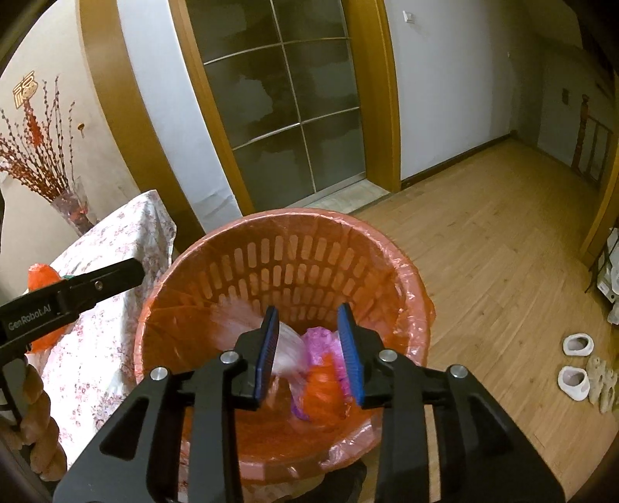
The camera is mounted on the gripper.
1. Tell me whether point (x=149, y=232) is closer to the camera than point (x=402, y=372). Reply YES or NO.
NO
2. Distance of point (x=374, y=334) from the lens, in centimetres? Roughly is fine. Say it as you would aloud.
Nine centimetres
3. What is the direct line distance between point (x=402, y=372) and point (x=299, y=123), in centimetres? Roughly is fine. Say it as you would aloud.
One hundred forty-three centimetres
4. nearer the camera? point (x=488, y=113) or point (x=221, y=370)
Point (x=221, y=370)
